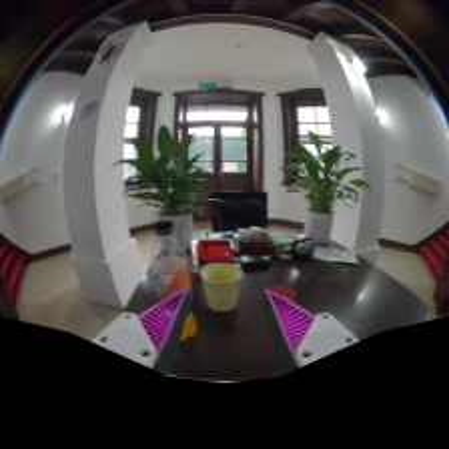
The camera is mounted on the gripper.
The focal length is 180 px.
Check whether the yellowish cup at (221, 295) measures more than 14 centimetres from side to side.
No

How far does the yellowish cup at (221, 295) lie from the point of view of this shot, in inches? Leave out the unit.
15.2

